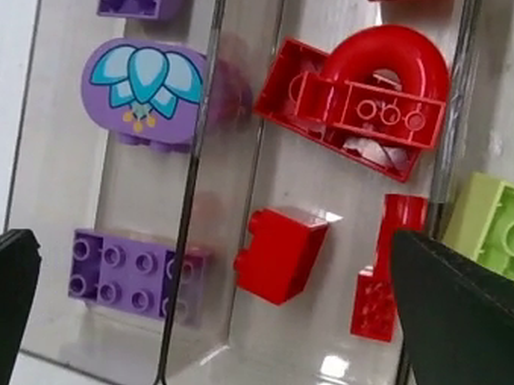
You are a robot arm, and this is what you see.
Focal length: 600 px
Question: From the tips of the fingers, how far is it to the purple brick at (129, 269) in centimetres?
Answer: 11.6 centimeters

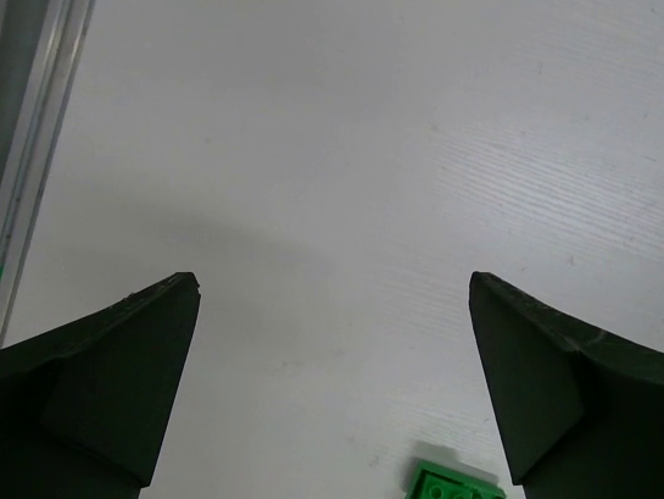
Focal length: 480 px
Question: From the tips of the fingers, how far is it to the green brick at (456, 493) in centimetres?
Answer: 25.2 centimeters

